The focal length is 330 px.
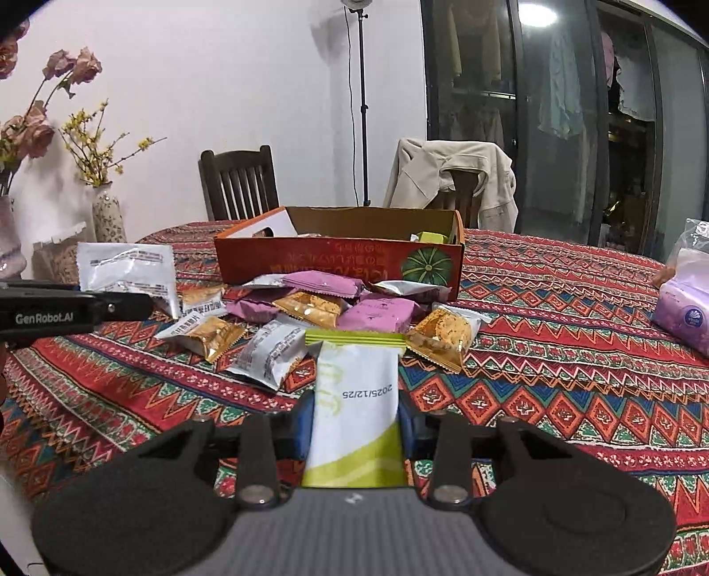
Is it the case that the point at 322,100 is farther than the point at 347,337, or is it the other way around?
the point at 322,100

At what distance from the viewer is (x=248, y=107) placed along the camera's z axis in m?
1.072

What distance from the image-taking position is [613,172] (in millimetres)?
2367

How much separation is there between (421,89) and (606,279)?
1.752m

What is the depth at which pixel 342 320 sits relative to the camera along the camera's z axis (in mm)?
309

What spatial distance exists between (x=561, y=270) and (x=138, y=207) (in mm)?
1011

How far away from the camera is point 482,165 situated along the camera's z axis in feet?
3.727

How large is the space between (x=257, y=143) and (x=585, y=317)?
1.329m

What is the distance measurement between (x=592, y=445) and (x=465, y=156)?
1267 mm

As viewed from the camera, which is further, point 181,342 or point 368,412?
point 181,342

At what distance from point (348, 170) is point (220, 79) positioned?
1169mm

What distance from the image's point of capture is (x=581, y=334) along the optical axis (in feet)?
0.978

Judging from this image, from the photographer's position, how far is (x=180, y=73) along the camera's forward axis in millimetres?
705

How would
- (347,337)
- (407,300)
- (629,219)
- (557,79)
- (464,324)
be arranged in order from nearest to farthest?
(347,337), (464,324), (407,300), (557,79), (629,219)

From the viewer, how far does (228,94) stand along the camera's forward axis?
944 mm

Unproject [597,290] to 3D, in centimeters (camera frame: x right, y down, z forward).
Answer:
(36.1, -4.4, 39.3)

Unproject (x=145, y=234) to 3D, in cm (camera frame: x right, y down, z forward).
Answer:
(-59.8, -24.3, 77.6)

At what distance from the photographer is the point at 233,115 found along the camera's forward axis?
39.72 inches

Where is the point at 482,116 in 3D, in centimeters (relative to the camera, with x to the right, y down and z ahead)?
(89.4, -144.1, 187.8)

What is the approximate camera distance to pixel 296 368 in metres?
0.273

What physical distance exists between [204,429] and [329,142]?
2.083 metres

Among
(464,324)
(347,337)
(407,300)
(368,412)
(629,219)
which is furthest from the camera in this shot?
(629,219)

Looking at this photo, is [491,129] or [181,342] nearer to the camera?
[181,342]
